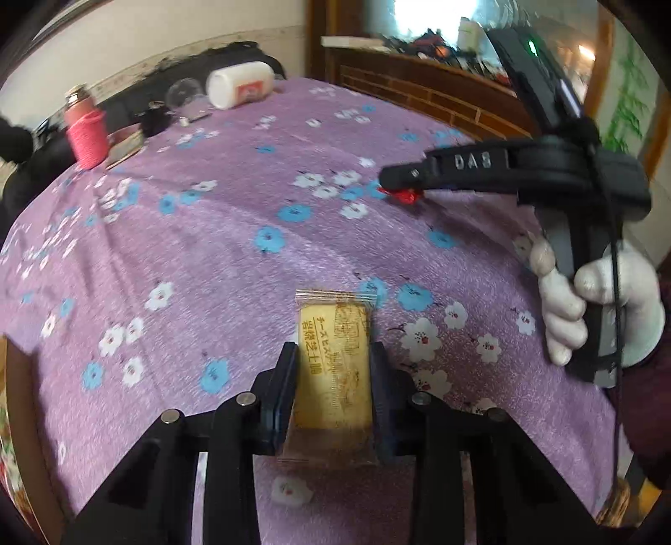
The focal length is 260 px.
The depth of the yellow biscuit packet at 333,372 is 11.1 centimeters.
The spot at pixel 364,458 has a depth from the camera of 9.5 centimeters.
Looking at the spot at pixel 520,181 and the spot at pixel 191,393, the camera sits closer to the spot at pixel 520,181.
